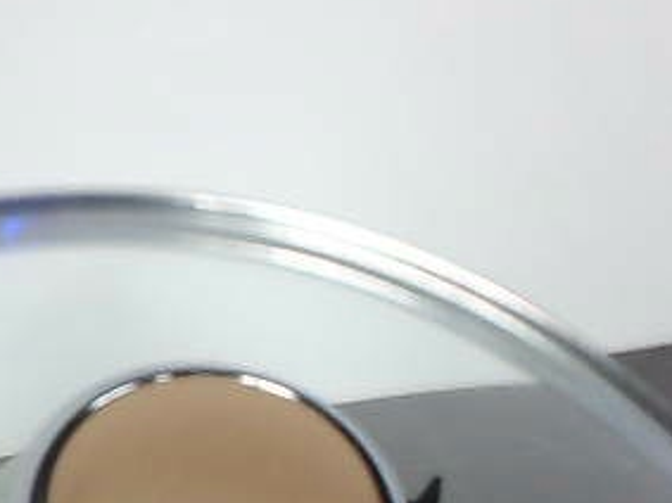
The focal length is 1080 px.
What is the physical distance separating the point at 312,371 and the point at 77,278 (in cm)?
20.5

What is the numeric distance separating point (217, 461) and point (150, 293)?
68.6 cm

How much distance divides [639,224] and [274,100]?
31.3 cm

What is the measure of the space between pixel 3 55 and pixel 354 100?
0.244 metres

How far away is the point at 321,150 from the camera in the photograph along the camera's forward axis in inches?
30.69

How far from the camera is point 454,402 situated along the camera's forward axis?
891mm

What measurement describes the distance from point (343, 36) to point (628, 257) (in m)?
0.300

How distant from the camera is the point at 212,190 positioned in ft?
2.506

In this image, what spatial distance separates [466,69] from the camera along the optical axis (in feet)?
2.589

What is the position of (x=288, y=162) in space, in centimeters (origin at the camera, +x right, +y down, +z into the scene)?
(-3.4, -6.3, 77.5)

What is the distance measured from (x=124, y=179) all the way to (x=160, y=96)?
0.204 feet

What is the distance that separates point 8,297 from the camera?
75.1 centimetres

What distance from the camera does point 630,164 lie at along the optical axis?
854 mm

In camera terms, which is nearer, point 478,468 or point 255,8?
point 255,8

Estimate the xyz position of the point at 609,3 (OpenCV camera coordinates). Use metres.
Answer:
(0.189, -0.173, 0.801)

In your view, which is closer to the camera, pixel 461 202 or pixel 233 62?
pixel 233 62

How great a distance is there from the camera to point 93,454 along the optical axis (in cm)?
10.6

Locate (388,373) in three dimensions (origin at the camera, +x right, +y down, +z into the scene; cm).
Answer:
(4.2, 9.9, 87.5)

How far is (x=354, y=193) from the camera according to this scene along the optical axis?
79.7 cm

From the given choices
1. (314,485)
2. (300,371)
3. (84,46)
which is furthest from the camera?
(300,371)

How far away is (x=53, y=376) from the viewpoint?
2.581 feet

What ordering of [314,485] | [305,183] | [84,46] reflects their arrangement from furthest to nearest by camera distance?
[305,183] → [84,46] → [314,485]

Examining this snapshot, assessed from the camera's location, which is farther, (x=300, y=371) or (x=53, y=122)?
(x=300, y=371)
